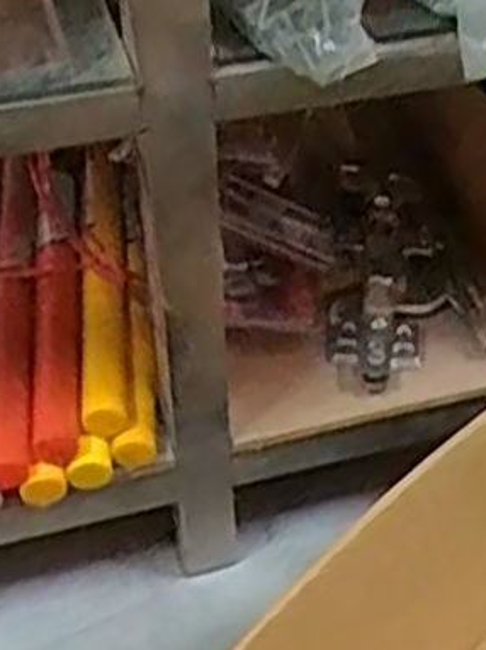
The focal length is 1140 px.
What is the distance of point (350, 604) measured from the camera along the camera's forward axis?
0.558 metres

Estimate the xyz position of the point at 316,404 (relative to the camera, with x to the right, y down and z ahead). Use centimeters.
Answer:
(4.0, 4.3, 62.4)

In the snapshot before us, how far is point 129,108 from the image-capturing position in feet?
1.453

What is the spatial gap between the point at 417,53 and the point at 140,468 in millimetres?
262

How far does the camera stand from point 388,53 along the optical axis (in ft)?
1.498

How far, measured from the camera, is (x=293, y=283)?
0.650 metres

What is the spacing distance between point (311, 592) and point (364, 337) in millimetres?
158

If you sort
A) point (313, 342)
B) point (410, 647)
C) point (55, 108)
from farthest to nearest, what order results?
point (313, 342)
point (410, 647)
point (55, 108)

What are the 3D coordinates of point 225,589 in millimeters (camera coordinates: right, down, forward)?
(-10, 153, 676)

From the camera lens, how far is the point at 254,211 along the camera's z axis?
644 mm

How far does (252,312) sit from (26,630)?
0.218 m

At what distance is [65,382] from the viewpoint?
59.5 centimetres

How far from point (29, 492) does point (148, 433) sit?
0.065 m

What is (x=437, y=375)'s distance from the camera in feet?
2.082

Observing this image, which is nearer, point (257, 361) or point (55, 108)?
point (55, 108)

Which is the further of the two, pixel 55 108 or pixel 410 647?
pixel 410 647

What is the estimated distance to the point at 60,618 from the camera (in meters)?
0.664

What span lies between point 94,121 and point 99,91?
1.3 centimetres

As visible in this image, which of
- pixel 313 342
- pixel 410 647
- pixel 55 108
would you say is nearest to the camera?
pixel 55 108

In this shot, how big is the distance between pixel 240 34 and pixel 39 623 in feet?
1.228

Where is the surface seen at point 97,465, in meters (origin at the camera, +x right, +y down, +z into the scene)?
(-0.072, 0.069, 0.579)

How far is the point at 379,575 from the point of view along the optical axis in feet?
1.862

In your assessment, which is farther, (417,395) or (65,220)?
(65,220)
